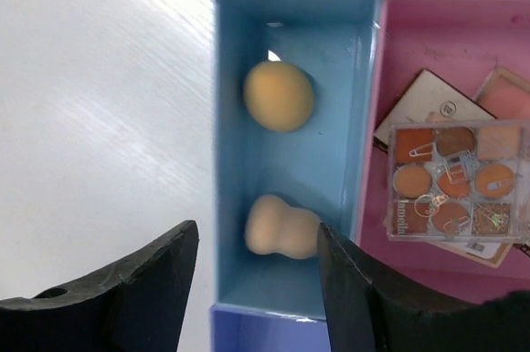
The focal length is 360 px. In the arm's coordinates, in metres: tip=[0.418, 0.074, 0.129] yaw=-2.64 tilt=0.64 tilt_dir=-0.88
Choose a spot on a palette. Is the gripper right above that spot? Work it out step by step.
Palette: pixel (461, 176)
Spot straight below the gripper: (282, 177)
Gap right in the image ≈ 0.099 m
Gap up in the image ≈ 0.014 m
Image right, in the arm's axes = (cos(yaw), sin(yaw)) = (cos(-2.64), sin(-2.64)) = (-0.877, -0.481)
Image up, in the arm's axes = (-sin(yaw), cos(yaw)) = (0.481, -0.877)
Move = gap right × image right + gap up × image up = 0.099 × (-0.877, -0.481) + 0.014 × (0.481, -0.877) = (-0.080, -0.060) m
New position = tip + move = (0.418, 0.074) + (-0.080, -0.060) = (0.338, 0.014) m
Length of the move = √((-0.080)² + (-0.060)²) = 0.100 m
Lined up (within 0.02 m)? 0.100 ≥ 0.02, so no
